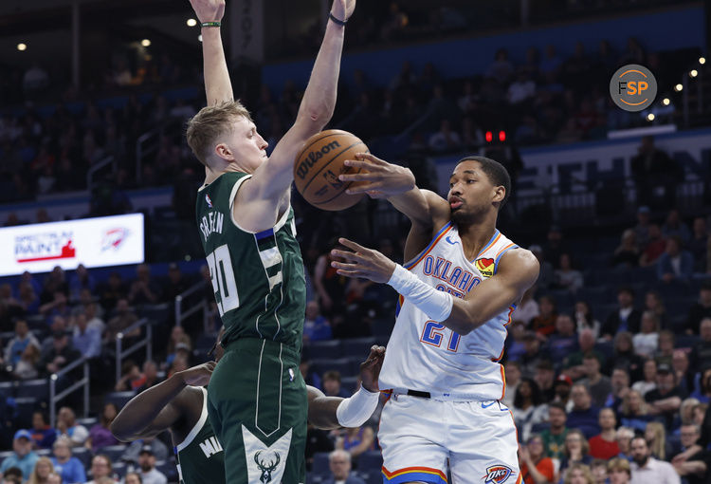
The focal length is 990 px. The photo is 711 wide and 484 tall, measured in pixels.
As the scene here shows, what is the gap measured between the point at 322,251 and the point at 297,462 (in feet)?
42.7

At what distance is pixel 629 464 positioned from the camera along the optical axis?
10.3 metres

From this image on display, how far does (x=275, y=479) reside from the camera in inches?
174

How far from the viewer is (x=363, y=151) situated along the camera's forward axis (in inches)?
192

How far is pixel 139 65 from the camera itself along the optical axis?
28.0 metres

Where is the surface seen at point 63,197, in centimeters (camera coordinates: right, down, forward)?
(-661, -100, 2245)

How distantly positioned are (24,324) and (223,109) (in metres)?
13.8

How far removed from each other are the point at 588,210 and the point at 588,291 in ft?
10.3

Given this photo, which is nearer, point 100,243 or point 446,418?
point 446,418

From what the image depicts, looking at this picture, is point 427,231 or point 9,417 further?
point 9,417

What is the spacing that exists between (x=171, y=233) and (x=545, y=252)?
7429 mm

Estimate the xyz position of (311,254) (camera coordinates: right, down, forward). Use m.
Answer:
(-0.76, 0.22, 17.11)

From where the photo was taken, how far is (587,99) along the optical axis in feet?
61.9

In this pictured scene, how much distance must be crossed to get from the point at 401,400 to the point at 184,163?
16798mm

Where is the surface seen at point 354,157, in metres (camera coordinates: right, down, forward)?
(-0.01, -0.41, 4.80)

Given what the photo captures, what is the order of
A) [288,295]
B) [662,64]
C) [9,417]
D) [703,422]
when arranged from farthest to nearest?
[662,64], [9,417], [703,422], [288,295]

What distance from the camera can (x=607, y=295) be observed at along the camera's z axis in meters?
14.6

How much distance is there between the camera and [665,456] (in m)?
10.8

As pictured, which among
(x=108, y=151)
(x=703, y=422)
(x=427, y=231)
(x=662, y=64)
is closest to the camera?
(x=427, y=231)

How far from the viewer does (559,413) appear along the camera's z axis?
1130 centimetres

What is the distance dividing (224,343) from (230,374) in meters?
0.27

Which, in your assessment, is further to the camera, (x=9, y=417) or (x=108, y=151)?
(x=108, y=151)

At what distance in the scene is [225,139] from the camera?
4.77 meters
